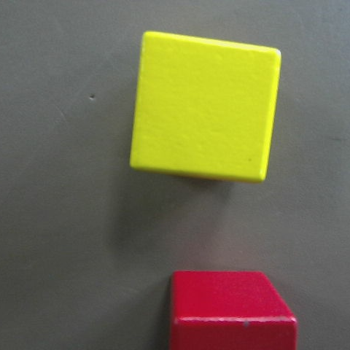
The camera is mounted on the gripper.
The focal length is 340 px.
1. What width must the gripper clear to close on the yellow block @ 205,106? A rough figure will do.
~2 in.
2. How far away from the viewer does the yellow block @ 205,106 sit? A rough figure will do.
~5 in.
